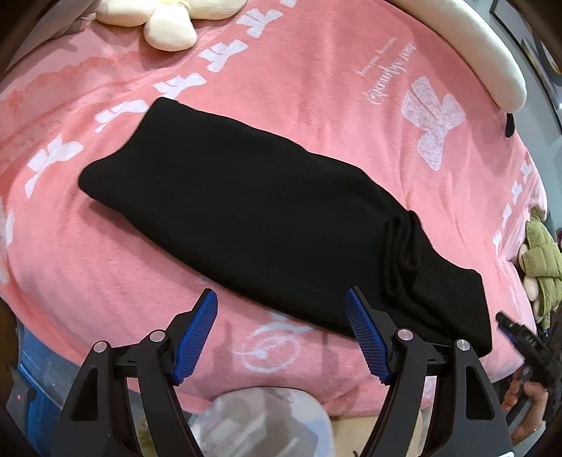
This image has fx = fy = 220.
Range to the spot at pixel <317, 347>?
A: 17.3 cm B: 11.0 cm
A
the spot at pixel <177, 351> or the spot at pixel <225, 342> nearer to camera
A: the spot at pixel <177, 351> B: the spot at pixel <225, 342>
A
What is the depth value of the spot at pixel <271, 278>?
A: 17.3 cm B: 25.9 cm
A
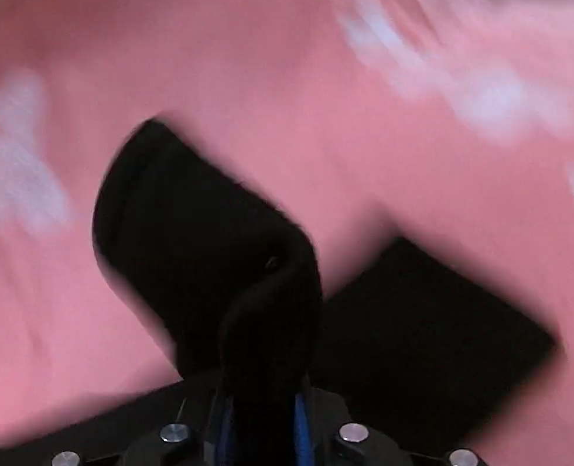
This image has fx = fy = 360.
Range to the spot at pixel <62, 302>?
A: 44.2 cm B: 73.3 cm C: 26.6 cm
A
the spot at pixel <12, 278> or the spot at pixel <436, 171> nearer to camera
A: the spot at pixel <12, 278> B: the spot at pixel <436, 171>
B
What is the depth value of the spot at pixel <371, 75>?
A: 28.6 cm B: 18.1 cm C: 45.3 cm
C
